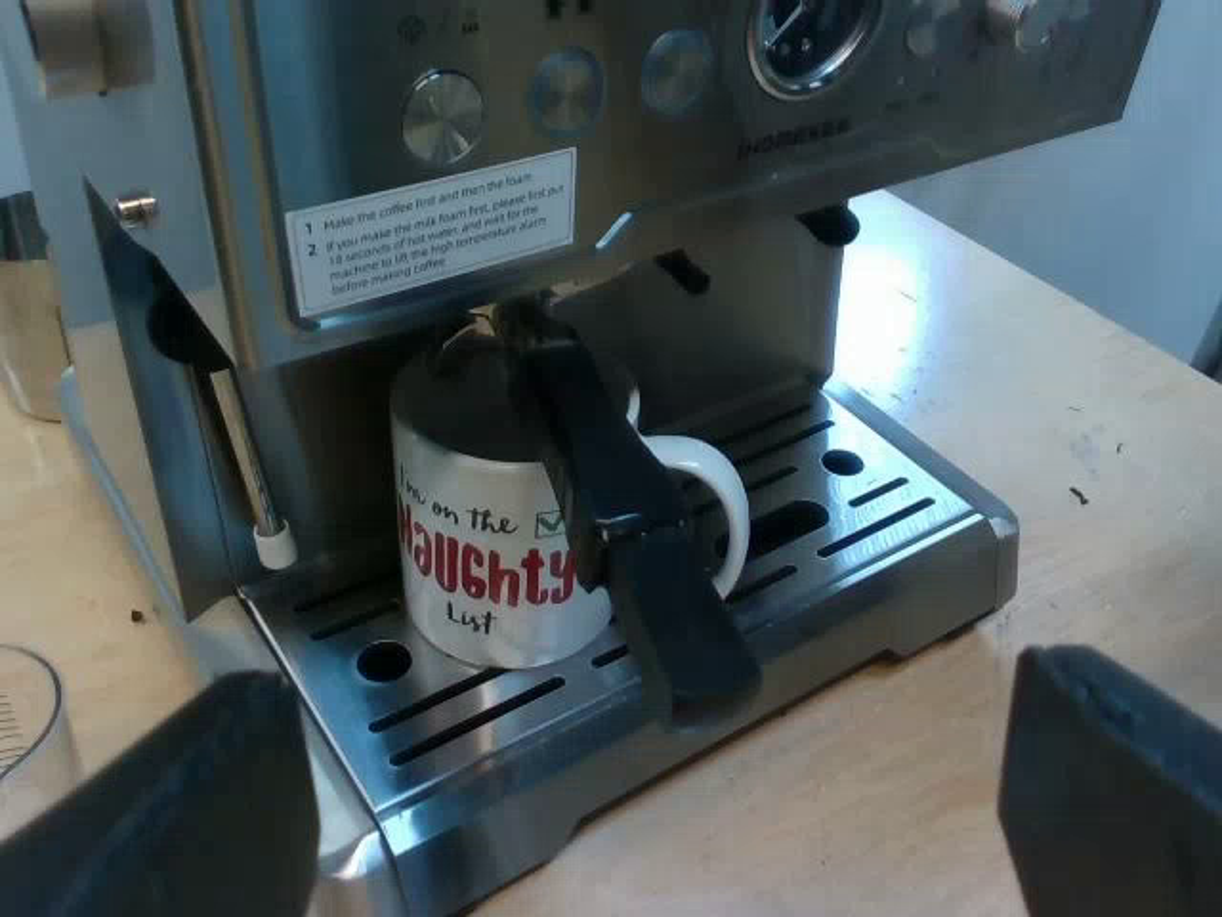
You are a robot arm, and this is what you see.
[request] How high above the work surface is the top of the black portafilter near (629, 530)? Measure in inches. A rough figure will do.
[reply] Around 8 in.
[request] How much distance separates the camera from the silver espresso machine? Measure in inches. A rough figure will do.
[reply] Around 9 in.
